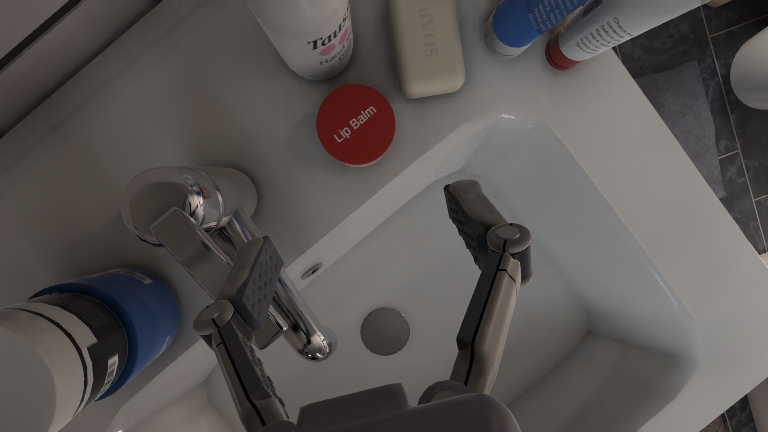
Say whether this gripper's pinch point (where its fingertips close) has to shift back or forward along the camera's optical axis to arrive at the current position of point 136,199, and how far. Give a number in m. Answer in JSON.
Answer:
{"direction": "forward", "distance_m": 0.044}

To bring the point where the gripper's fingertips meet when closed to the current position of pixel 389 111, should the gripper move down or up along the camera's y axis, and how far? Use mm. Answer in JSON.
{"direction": "up", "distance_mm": 81}

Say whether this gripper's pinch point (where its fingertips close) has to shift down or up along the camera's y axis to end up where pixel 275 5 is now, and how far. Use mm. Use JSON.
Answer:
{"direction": "up", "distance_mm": 117}

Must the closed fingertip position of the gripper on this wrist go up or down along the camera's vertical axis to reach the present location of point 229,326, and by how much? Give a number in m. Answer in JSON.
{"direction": "down", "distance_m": 0.024}

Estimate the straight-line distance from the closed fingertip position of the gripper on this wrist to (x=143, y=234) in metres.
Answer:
0.127

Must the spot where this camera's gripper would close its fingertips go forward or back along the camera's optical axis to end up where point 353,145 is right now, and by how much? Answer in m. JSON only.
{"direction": "forward", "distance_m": 0.104}

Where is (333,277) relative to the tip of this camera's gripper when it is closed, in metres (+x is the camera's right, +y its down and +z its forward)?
(-0.048, 0.062, 0.244)

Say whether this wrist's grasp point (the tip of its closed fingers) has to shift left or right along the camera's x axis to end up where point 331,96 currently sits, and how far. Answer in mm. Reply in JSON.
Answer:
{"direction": "left", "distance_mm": 27}

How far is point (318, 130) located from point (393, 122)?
53 mm

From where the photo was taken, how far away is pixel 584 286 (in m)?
0.363

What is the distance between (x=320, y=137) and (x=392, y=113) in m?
0.053

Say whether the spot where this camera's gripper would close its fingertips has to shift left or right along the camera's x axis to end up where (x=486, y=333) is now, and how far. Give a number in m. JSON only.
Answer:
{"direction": "right", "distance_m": 0.031}

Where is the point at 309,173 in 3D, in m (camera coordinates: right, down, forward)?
(-0.061, -0.035, 0.273)

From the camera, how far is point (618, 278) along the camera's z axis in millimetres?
324

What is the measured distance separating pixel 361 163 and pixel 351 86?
5.3cm

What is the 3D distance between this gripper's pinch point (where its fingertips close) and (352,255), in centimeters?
24.4

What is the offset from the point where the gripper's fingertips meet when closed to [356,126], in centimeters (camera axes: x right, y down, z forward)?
(-1.0, -7.1, 10.3)

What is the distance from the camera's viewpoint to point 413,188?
0.330 metres

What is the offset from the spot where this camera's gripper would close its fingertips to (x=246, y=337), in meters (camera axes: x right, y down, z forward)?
(-0.035, 0.031, -0.024)

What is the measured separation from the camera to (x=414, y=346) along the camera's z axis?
1.303 feet
